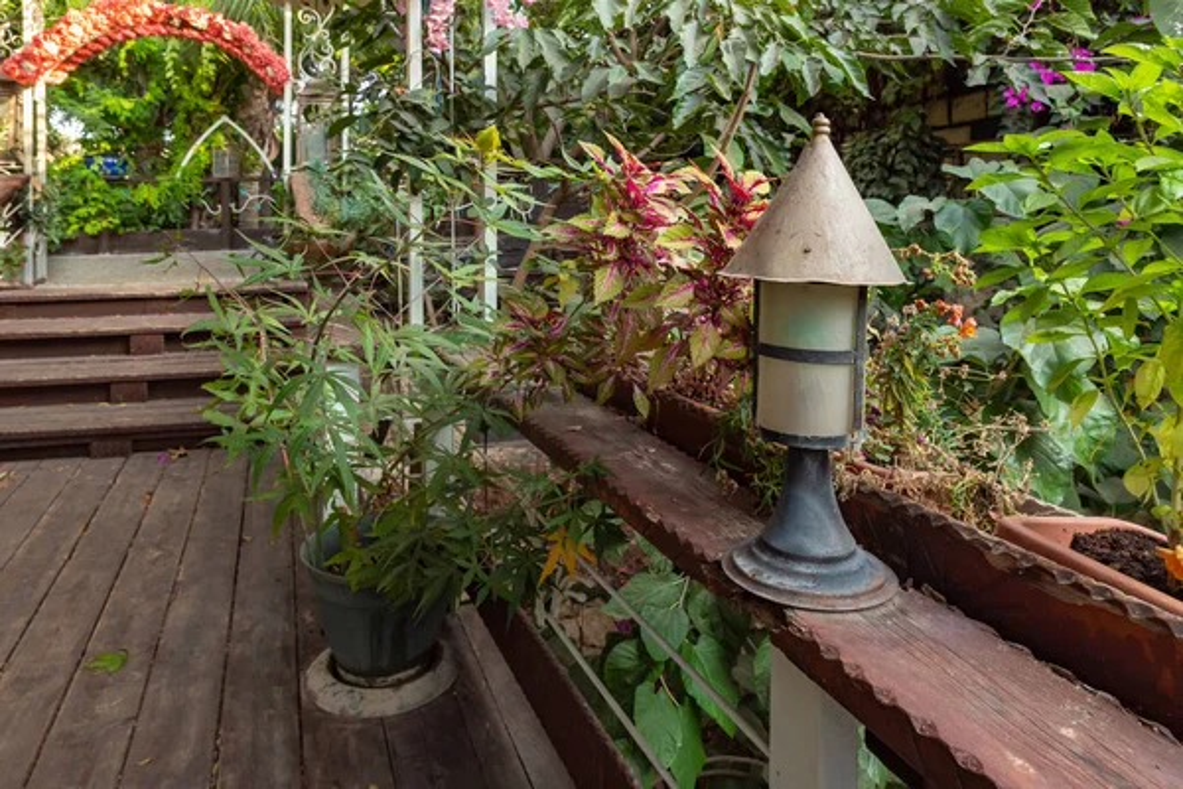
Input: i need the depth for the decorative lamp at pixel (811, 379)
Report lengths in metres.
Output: 1.10
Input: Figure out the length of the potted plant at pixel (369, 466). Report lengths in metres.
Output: 0.70
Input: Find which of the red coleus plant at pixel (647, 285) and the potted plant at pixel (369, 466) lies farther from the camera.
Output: potted plant
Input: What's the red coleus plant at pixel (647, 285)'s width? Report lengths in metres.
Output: 0.39
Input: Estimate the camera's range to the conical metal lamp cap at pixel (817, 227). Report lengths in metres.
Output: 1.07
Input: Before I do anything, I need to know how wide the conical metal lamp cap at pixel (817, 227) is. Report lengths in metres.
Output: 0.15
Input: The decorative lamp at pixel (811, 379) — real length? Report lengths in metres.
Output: 0.47
